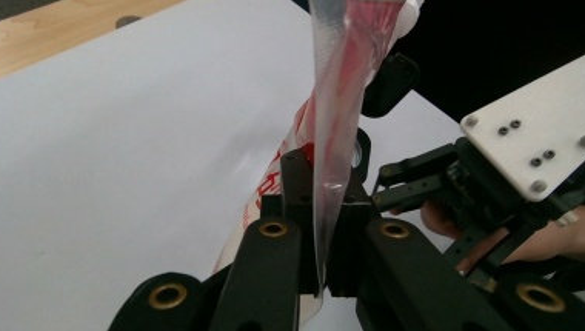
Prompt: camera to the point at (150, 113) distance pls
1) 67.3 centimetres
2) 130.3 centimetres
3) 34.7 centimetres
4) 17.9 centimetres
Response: 3

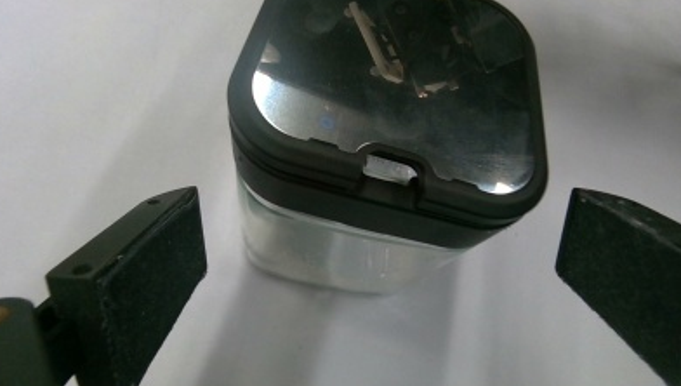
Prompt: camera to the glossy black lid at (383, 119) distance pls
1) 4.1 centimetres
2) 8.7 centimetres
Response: 2

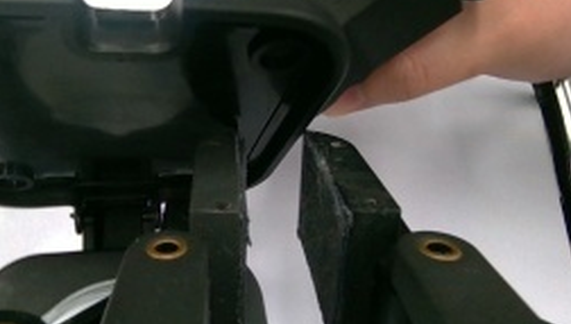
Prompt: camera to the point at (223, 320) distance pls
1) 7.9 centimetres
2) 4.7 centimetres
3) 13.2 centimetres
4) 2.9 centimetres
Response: 1

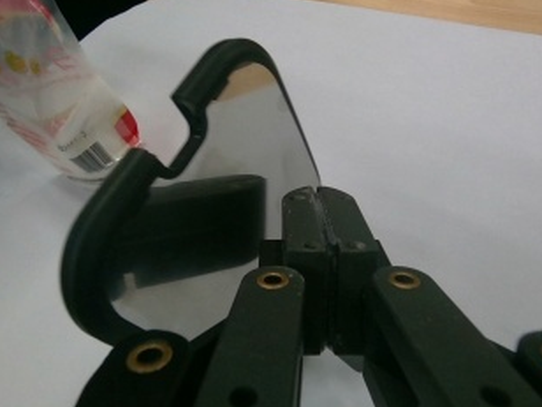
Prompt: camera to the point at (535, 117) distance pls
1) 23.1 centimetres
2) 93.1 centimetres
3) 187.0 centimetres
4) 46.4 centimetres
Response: 1

